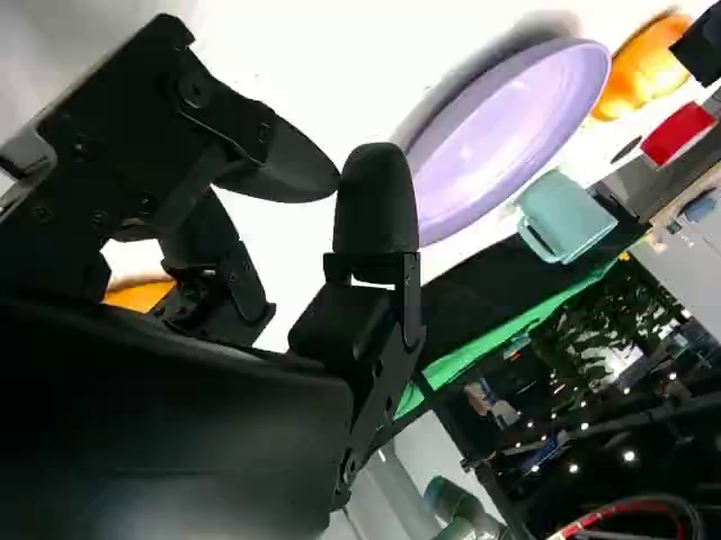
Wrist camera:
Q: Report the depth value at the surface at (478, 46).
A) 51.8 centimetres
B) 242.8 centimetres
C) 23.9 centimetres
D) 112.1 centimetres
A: C
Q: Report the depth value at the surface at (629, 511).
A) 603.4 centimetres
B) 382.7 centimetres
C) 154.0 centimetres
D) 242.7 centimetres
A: B
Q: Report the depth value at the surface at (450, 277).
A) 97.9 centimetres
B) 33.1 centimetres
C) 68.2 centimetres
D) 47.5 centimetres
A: A
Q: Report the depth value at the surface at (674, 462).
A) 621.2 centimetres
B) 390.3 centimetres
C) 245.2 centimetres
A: B
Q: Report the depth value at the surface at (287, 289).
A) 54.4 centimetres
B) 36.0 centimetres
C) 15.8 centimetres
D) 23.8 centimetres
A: B
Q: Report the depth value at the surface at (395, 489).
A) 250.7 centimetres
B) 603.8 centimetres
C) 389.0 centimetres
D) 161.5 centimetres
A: D
